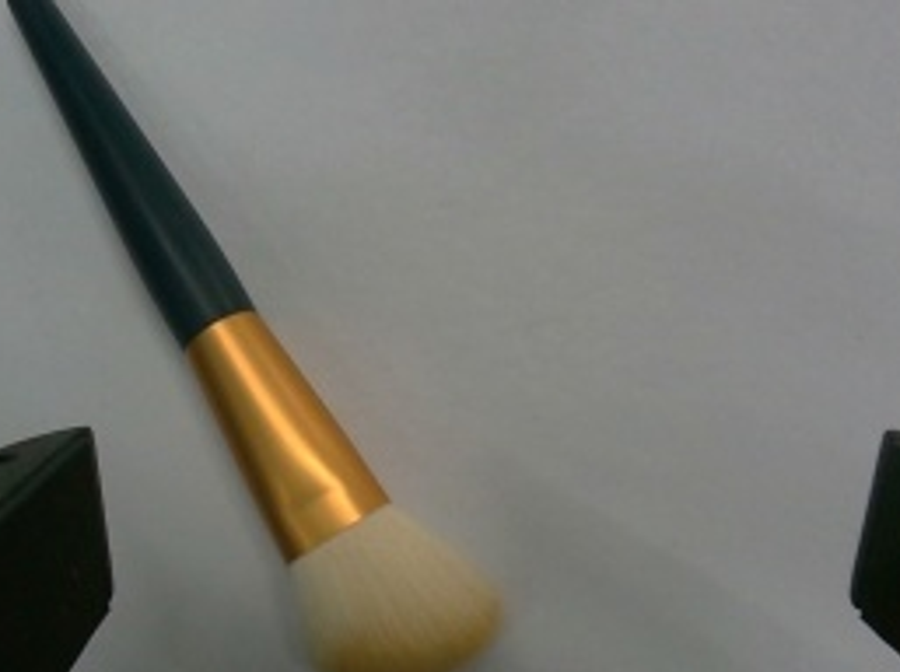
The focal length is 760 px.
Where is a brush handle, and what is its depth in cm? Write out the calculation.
Position in the image: (180, 264)
Endpoints: (91, 176), (150, 144)
Span in the image = sqrt((150 - 91)^2 + (176 - 144)^2) = 67 px
True span: about 1.4 cm
Depth = focal length * true span / span in the image = 760 * 1.4 / 67 = 15.9 cm
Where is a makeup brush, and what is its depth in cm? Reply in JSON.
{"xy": [397, 603], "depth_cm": 13.2}
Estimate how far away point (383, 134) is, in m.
0.165
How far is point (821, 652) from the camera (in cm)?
14.7
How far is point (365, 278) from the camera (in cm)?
16.1
